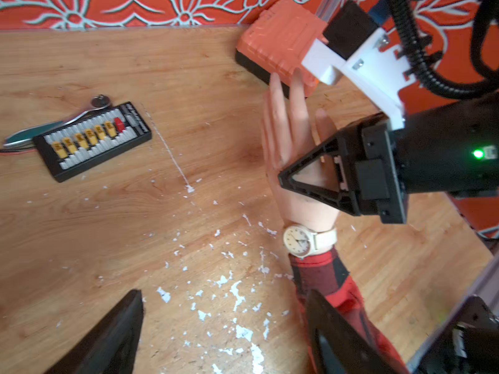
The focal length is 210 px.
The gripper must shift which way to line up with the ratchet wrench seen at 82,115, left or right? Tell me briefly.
Left, I think.

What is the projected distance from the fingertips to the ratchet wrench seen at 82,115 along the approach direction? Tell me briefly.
About 27.0cm along the axis.

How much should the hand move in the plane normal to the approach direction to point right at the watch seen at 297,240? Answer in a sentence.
Go 8.6cm right and 7.9cm down.

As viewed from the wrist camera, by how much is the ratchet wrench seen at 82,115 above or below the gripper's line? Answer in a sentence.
Go 2.5cm up.

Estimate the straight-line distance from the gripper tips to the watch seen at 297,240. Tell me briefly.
About 17.1cm.

